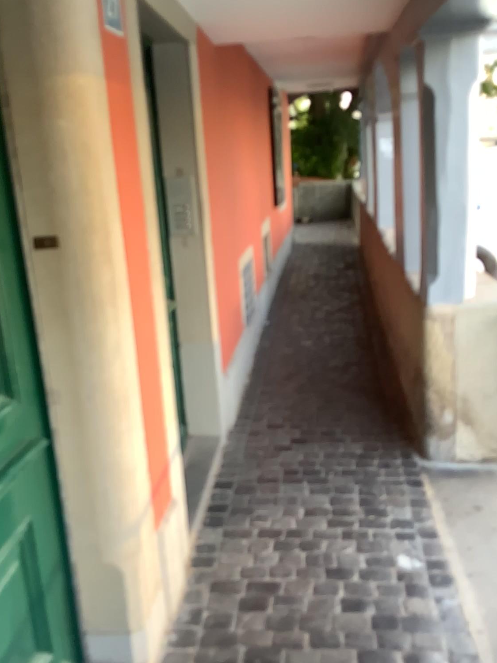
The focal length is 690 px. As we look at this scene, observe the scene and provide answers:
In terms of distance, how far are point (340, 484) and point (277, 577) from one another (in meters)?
0.76

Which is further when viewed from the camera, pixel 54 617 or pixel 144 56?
pixel 144 56

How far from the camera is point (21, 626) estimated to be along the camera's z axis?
5.27 feet

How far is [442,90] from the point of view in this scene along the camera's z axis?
292 centimetres

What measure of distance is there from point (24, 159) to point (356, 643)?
5.49 ft

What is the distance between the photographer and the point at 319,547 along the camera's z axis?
2635 mm

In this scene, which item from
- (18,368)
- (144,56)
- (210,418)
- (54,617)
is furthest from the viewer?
(210,418)

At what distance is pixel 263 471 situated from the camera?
10.8ft

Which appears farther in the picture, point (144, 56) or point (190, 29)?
point (190, 29)

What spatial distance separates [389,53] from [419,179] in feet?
3.78

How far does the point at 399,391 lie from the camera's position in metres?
4.01

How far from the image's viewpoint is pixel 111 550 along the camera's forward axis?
191cm

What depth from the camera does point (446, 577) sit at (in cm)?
242

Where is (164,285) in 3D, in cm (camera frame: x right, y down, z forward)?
(-29, -16, 242)

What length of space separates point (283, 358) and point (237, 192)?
47.3 inches

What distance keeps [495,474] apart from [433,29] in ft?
6.38

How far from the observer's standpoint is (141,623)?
2.02 meters

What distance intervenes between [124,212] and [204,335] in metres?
1.54

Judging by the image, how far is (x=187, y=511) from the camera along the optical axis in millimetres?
2931

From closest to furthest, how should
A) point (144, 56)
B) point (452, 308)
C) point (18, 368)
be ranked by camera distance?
point (18, 368) → point (144, 56) → point (452, 308)

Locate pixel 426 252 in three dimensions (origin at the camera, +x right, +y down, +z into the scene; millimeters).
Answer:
(792, -352, 3118)

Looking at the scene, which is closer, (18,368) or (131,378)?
(18,368)

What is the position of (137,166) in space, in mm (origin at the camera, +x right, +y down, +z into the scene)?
(-335, -500, 2098)
